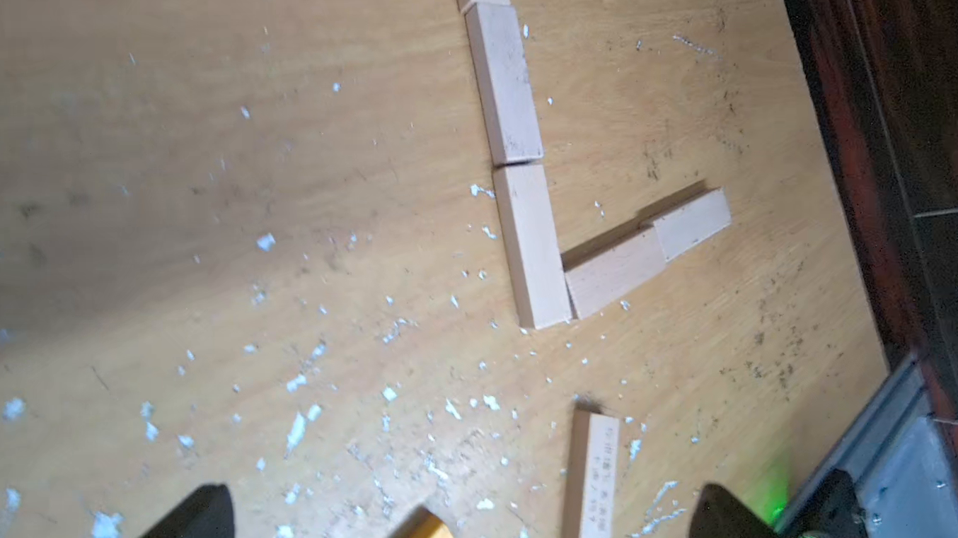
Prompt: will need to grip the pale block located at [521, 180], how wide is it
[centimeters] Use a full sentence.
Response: A grasp on the pale block located at [521, 180] requires a jaw opening of about 3.3 cm.

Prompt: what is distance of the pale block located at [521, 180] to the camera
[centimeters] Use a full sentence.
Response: The camera sees the pale block located at [521, 180] at a depth of 28.1 cm.

